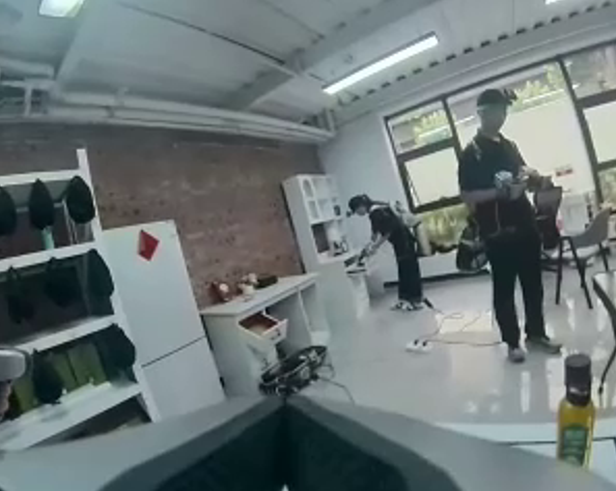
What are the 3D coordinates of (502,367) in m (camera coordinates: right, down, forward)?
(1.310, 0.813, 1.854)

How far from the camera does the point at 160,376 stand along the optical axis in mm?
1735

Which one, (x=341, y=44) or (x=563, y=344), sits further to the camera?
(x=341, y=44)

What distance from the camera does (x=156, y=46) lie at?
2.031m

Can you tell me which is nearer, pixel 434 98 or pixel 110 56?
pixel 110 56

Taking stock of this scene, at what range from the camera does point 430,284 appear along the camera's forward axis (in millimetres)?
4042

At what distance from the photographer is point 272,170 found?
153.09 inches

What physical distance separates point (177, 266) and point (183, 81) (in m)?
1.886

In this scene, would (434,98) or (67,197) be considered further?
(434,98)

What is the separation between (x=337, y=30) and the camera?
2.522m

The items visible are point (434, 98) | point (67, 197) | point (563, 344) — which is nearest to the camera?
point (67, 197)

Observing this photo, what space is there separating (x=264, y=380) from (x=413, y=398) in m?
1.179

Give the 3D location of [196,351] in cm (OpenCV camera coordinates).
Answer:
(-75.0, 71.9, 197.5)

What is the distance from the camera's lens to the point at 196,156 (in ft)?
9.829

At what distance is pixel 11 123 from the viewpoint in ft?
5.236

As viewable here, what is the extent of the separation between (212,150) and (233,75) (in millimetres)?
808

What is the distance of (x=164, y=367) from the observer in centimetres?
176.7

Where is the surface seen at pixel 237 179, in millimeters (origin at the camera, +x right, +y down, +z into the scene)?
(-784, -746, 3396)

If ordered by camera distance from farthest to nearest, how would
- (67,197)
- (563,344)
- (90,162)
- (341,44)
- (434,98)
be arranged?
1. (434,98)
2. (341,44)
3. (90,162)
4. (563,344)
5. (67,197)

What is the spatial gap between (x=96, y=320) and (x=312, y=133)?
3538mm

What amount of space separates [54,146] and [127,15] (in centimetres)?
110.6

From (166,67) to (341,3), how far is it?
155.8 centimetres

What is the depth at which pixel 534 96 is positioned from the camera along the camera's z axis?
3.363m
